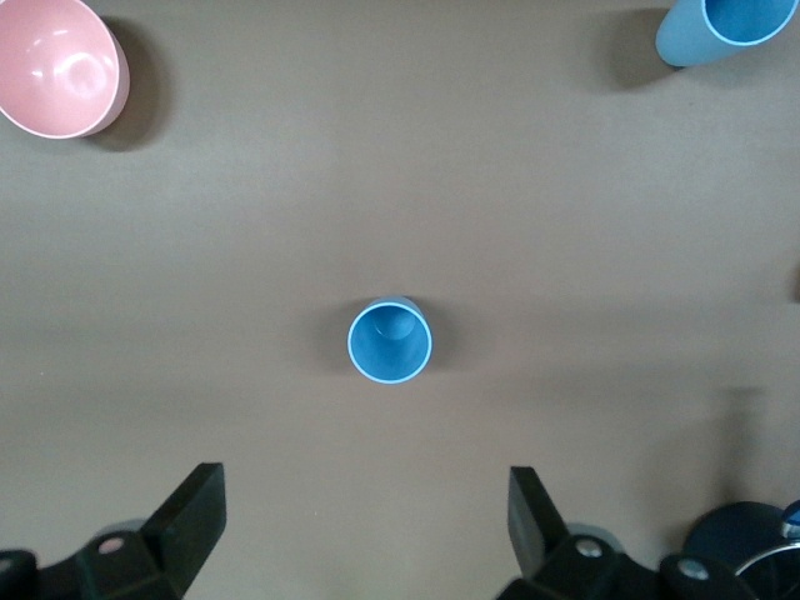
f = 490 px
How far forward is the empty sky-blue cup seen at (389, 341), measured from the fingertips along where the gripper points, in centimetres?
39
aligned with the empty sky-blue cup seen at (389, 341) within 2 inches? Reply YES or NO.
YES
